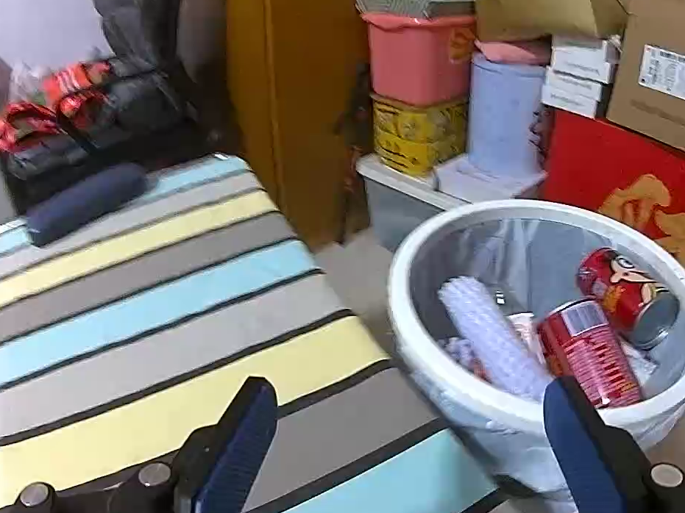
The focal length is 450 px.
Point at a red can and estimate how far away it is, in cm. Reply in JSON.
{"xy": [588, 350], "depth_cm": 26.6}
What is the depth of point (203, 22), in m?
0.858
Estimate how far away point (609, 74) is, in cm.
69.4
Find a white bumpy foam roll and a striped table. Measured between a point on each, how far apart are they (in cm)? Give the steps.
White bumpy foam roll: pixel (493, 336), depth ≈ 27.2 cm
Striped table: pixel (84, 347), depth ≈ 25.0 cm
Gap across the image ≈ 27.4 cm
Depth gap = 27.2 - 25.0 = 2.2 cm
Total distance = √(gap across the image² + depth gap²) = √(27.4² + 2.2²) = 27.5 cm
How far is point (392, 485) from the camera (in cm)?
19.8
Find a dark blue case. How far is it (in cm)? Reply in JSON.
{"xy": [84, 200], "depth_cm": 36.5}
